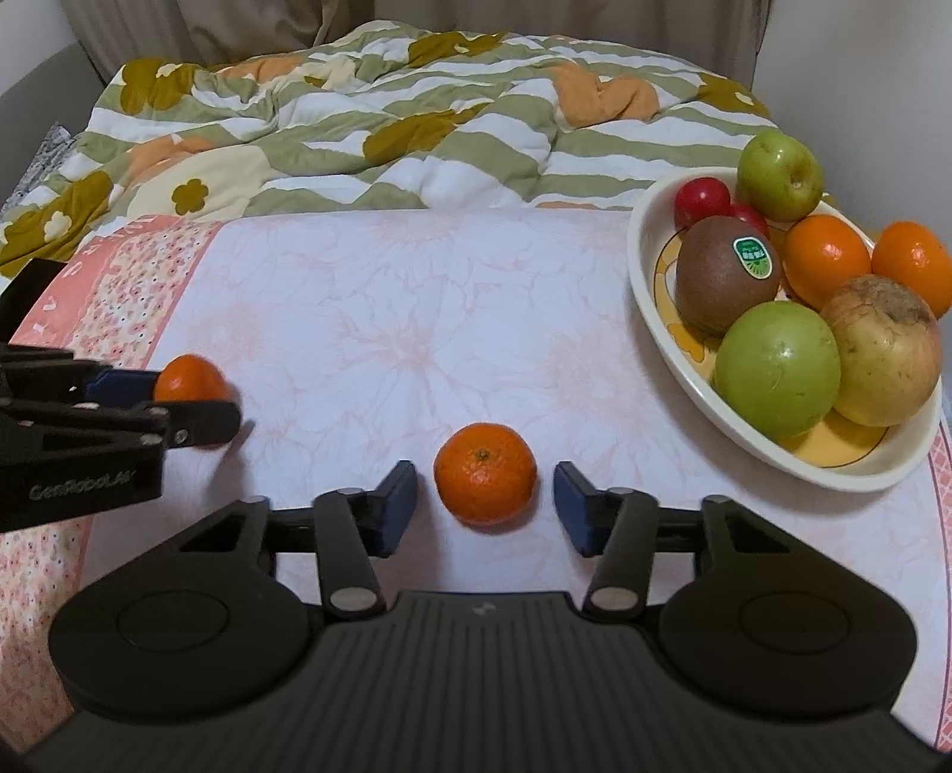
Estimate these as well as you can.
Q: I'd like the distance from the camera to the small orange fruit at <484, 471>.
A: It's about 12.8cm away.
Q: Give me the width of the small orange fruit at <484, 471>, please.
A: Around 3.1cm across.
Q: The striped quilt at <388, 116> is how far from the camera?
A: Looks like 64.7cm.
